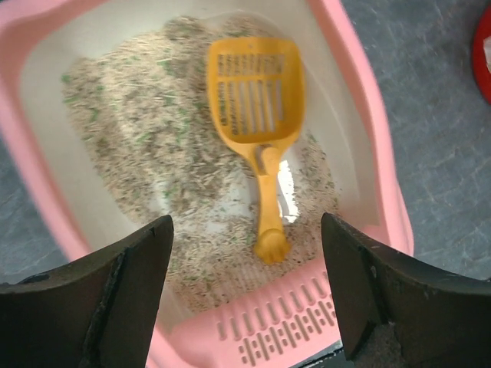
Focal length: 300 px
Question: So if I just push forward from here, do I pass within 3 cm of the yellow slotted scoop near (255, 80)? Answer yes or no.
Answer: no

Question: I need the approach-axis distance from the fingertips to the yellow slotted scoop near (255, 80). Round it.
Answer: 22 cm

